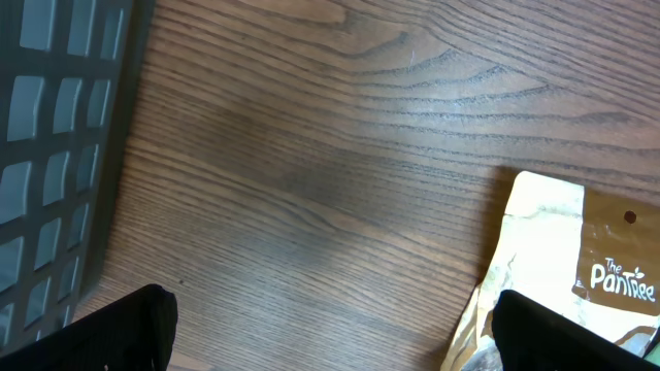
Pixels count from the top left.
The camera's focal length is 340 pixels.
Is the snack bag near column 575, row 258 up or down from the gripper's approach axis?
down

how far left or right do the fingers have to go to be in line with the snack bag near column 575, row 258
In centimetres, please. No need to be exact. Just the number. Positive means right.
16

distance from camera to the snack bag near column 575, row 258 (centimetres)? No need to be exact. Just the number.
21

